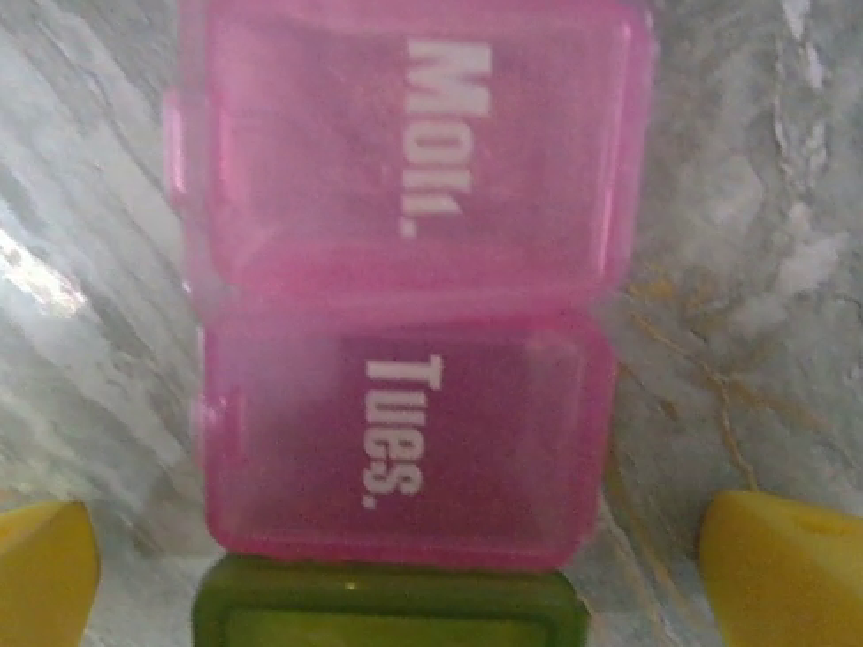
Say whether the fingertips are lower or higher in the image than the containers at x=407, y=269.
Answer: Lower
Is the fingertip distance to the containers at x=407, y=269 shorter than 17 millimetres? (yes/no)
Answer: No
